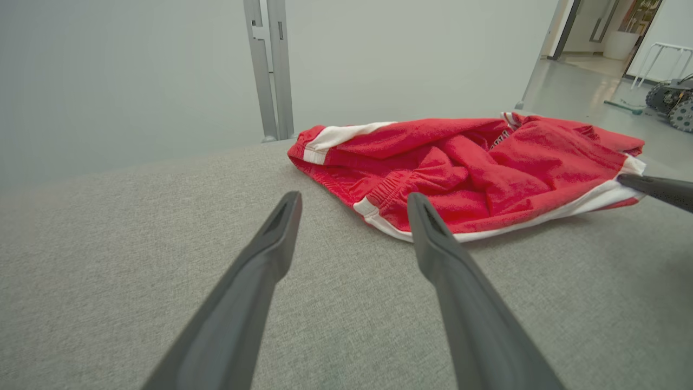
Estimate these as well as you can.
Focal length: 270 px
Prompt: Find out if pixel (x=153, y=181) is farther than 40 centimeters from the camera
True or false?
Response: false

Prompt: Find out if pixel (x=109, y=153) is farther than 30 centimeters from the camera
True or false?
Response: true

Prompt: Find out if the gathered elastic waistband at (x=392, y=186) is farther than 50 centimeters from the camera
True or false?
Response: false

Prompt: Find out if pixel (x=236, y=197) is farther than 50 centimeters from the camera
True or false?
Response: false

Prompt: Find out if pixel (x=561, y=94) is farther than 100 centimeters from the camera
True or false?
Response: true

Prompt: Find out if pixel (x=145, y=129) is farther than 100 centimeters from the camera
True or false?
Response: false

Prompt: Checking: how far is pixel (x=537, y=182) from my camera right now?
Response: 24.1 centimeters

